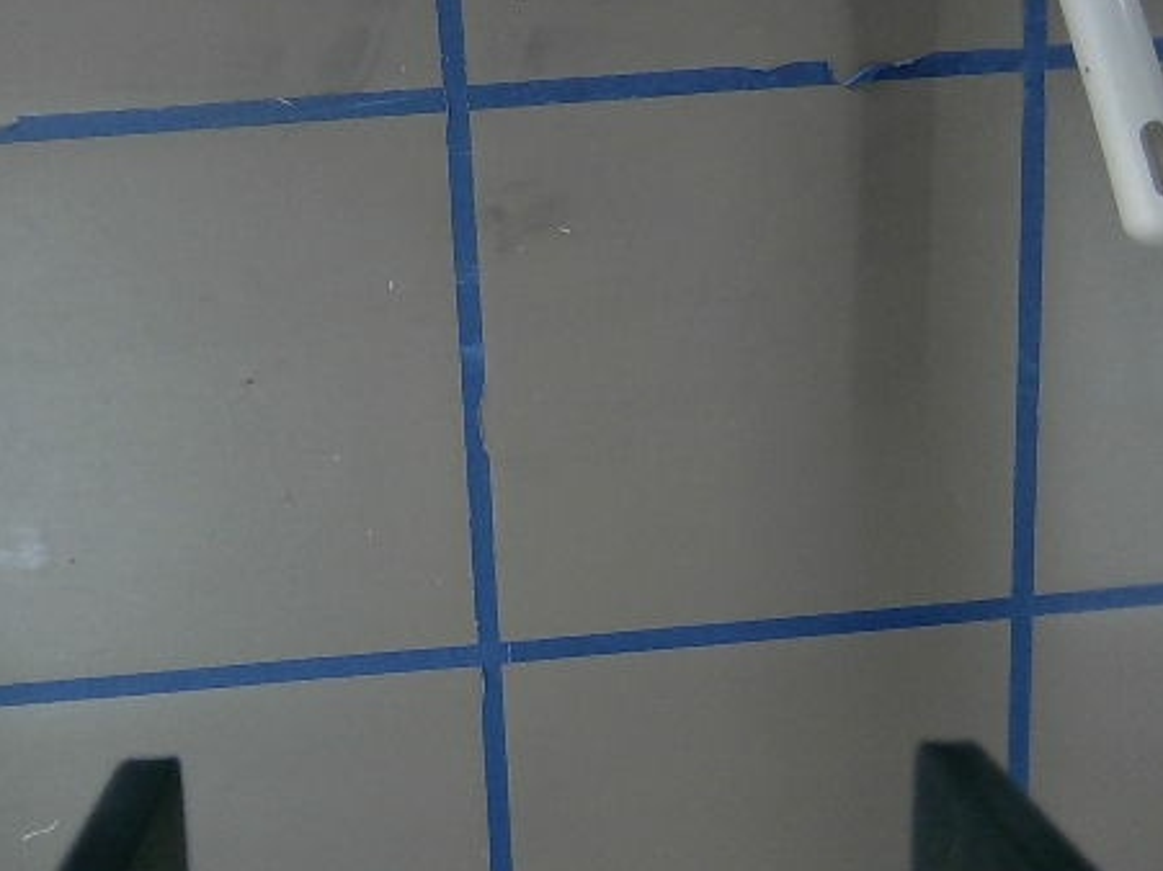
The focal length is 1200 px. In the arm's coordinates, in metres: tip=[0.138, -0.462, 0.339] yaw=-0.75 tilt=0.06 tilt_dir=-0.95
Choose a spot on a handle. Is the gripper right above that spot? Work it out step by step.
Handle: pixel (1143, 137)
Going straight down, the gripper lands at: (442, 391)
Offset right in the image: about 0.243 m
Offset up in the image: about 0.095 m
Image right, in the arm's axes = (cos(yaw), sin(yaw)) = (cos(-0.75), sin(-0.75)) = (0.732, -0.682)
Image up, in the arm's axes = (-sin(yaw), cos(yaw)) = (0.682, 0.732)
Move = offset right * image right + offset up * image up = 0.243 * (0.732, -0.682) + 0.095 * (0.682, 0.732) = (0.243, -0.096) m
Goal = tip + move = (0.138, -0.462) + (0.243, -0.096) = (0.381, -0.558) m
Length of the move = sqrt(0.243^2 + (-0.096)^2) = 0.261 m
Lined up (within 0.02 m)? 0.261 >= 0.02, so no
